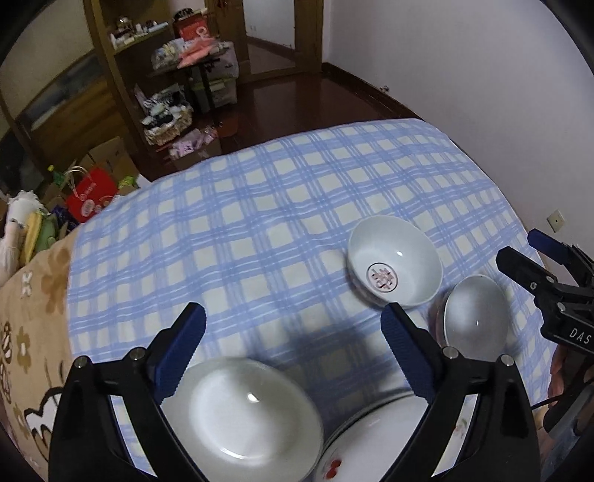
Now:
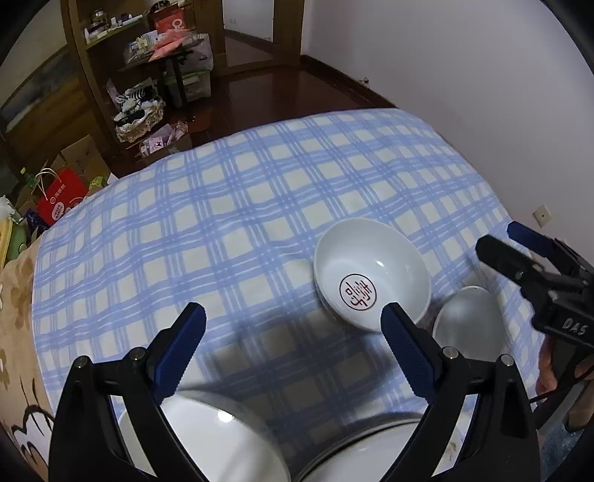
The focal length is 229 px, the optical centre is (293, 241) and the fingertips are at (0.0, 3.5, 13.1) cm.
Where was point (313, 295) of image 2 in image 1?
[345, 279]
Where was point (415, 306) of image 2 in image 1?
[429, 292]
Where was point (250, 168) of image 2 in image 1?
[289, 172]
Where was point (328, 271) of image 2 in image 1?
[357, 260]
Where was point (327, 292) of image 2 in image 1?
[358, 276]
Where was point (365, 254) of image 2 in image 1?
[389, 247]
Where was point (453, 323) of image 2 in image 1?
[461, 309]
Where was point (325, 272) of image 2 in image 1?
[355, 260]
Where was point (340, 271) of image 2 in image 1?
[367, 260]
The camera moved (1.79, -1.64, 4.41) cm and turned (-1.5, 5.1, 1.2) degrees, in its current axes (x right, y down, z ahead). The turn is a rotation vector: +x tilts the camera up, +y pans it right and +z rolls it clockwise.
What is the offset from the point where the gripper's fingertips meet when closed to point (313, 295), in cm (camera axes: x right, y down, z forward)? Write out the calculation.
Same point in image 1: (345, 279)
Lens distortion: small
Without the rotation = (345, 279) rotated by (1.5, -5.1, -1.2) degrees = (324, 271)
Disparity in y = 271 − 295 = -24 px
Pixels from centre = 271 − 241 = 30 px
Depth = (focal length × move down − pixels from centre × move ahead) ÷ disparity = (229 × (-1.64) − 30 × 4.41) ÷ (-24) = (-375.56 − 132.3) ÷ (-24) = -507.86 ÷ (-24) = 21.2 cm
Right of the camera = (x − centre x) × depth ÷ focal length = (313 − 293) × 21.2 ÷ 229 = 1.9 cm
Down from the camera = (y − centre y) × depth ÷ focal length = (295 − 241) × 21.2 ÷ 229 = 5.0 cm
Offset = (right, down, depth) − fingertips = (1.9, 5.0, 21.2) − (0.0, 3.5, 13.1) = (1.9, 1.5, 8.1) cm
Would closing now pinch that exact spot? no
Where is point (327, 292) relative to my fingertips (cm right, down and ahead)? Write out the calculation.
Same point in image 1: (358, 276)
Lens distortion: small
Without the rotation = (358, 276) rotated by (1.5, -5.1, -1.2) degrees = (337, 268)
Disparity in y = 268 − 292 = -24 px
Pixels from centre = 268 − 241 = 27 px
Depth = (focal length × move down − pixels from centre × move ahead) ÷ disparity = (229 × (-1.64) − 27 × 4.41) ÷ (-24) = (-375.56 − 119.07) ÷ (-24) = -494.63 ÷ (-24) = 20.6 cm
Right of the camera = (x − centre x) × depth ÷ focal length = (327 − 293) × 20.6 ÷ 229 = 3.1 cm
Down from the camera = (y − centre y) × depth ÷ focal length = (292 − 241) × 20.6 ÷ 229 = 4.6 cm
Offset = (right, down, depth) − fingertips = (3.1, 4.6, 20.6) − (0.0, 3.5, 13.1) = (3.1, 1.1, 7.5) cm
Would closing now pinch that exact spot? no
